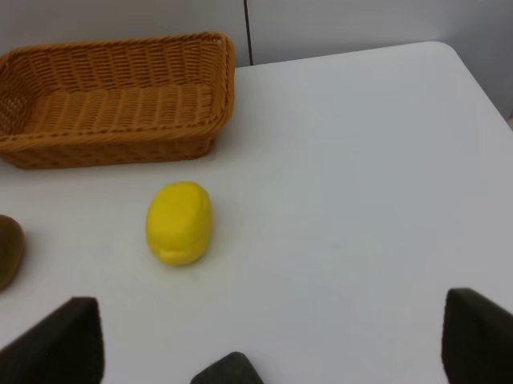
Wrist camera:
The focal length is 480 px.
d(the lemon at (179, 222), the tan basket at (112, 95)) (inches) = 12.1
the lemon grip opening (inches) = 2.4
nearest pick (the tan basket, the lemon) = lemon
